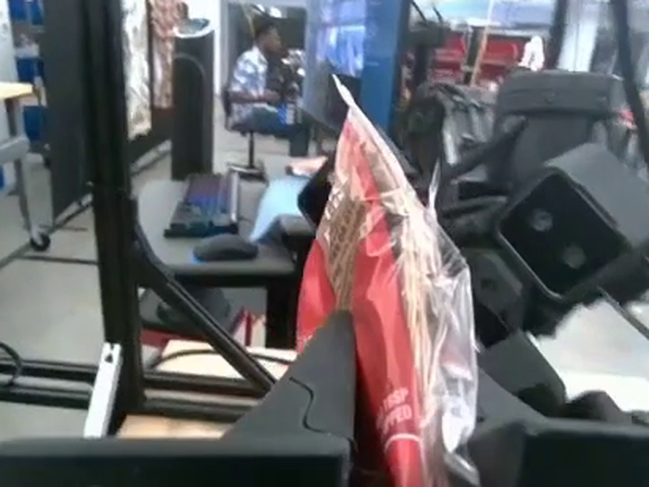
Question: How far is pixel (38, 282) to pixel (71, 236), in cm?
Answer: Close to 77 cm.

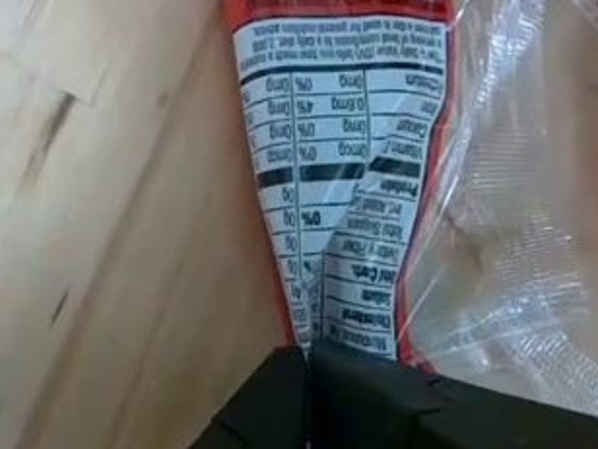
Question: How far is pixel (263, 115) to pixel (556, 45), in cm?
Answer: Close to 8 cm.

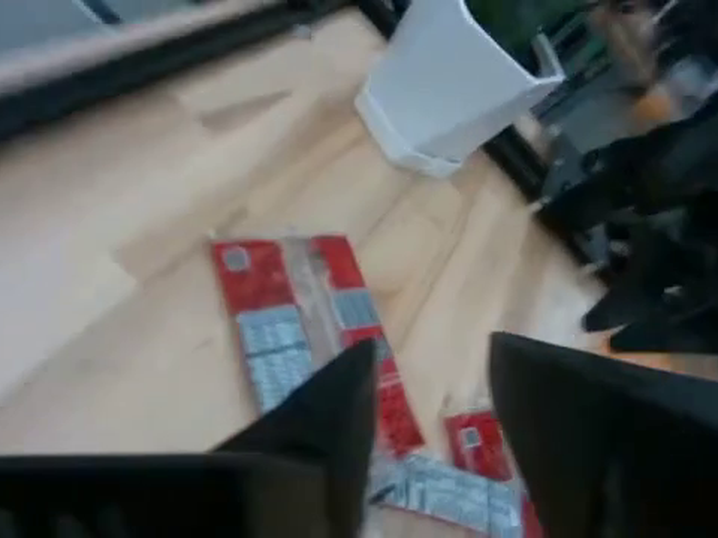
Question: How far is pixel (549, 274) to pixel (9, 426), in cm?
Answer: Close to 51 cm.

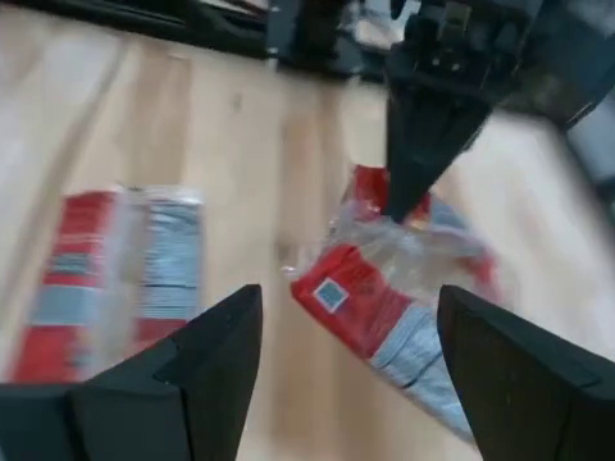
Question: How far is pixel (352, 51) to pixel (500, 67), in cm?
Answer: Close to 37 cm.

